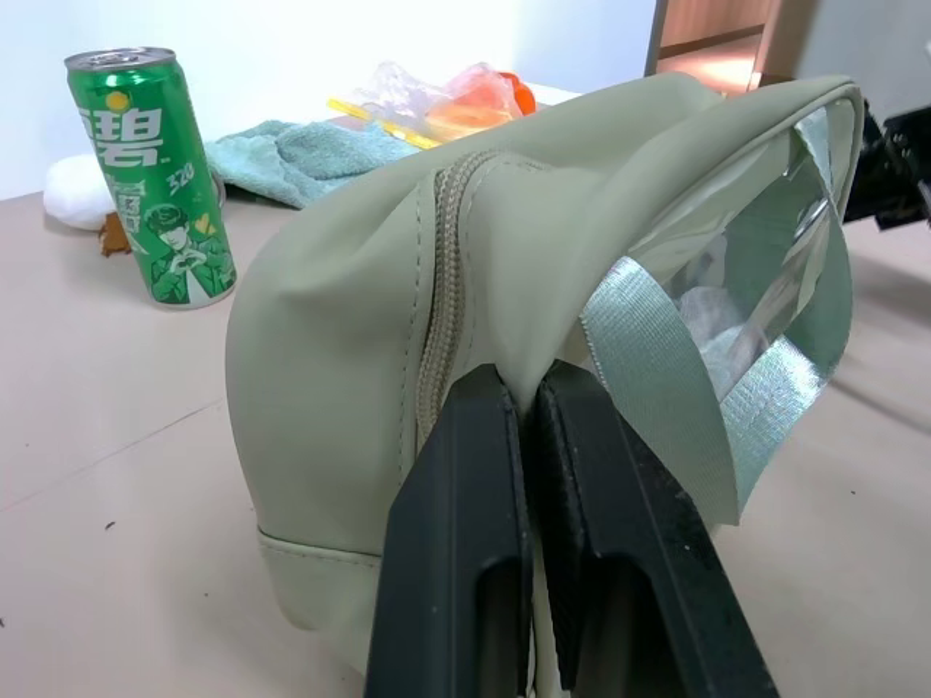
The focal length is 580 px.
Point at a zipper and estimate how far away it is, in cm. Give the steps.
Pixel: (447, 311)
Edges: (416, 421), (468, 154)
Span in pixels = √((468 − 416)² + (421 − 154)²) = 272 px
Real span ≈ 5.5 cm
Depth = focal length × real span ÷ span in pixels = 580 × 5.5 ÷ 272 = 11.7 cm
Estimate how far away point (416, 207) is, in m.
0.110
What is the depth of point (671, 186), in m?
0.114
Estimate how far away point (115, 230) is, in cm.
40.8
